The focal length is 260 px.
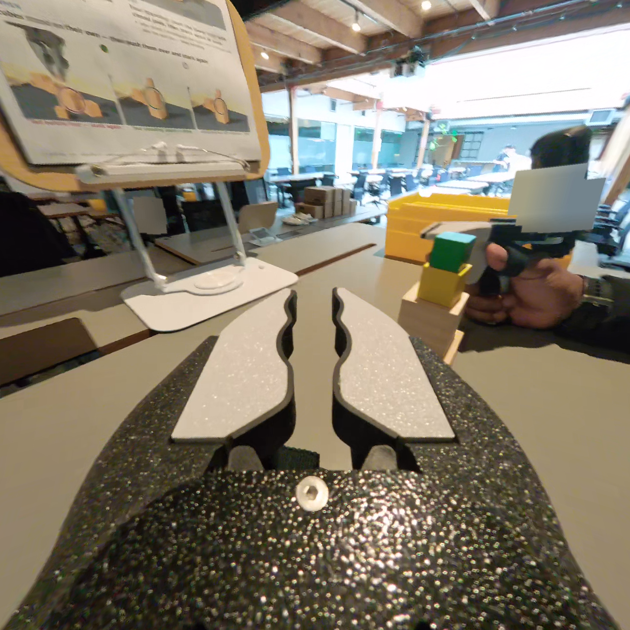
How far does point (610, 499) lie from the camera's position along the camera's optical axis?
0.161m

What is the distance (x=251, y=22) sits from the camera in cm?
470.4

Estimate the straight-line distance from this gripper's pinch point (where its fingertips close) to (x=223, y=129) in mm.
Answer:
379

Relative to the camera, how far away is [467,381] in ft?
0.803

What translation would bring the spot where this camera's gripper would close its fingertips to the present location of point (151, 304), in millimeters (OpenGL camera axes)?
(-219, 5, -210)

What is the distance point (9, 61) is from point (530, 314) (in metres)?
0.578

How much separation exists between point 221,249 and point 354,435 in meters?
1.953

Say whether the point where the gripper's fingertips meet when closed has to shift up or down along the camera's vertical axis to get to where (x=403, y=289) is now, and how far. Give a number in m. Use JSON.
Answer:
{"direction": "up", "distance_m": 0.030}

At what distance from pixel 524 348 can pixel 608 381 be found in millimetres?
66

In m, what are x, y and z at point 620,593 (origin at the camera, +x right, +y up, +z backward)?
(0.146, -0.133, -0.127)

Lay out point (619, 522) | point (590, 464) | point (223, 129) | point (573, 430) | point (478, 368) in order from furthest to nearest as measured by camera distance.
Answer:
point (223, 129) → point (478, 368) → point (573, 430) → point (590, 464) → point (619, 522)

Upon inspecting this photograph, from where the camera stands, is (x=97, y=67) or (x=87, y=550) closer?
(x=87, y=550)

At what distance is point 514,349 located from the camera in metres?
0.285

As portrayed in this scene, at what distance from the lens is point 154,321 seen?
1.044 feet

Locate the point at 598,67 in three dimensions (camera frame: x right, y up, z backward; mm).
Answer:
(4555, 3975, -4244)

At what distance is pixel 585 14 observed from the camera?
3.785m

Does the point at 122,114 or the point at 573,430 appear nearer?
the point at 573,430

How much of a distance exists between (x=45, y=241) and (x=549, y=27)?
7.215m

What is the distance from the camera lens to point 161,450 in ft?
0.198

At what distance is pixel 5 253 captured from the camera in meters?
1.880

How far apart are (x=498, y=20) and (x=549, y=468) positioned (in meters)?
6.532

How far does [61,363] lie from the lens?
259 millimetres

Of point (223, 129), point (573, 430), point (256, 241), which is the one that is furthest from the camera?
point (256, 241)

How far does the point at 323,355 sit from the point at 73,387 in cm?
22.7

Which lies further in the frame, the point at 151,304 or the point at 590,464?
the point at 151,304

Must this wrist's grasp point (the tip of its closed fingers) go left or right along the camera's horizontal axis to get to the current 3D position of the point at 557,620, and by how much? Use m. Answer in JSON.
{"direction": "right", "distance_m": 0.034}

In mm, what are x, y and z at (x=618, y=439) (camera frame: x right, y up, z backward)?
(224, -92, -195)
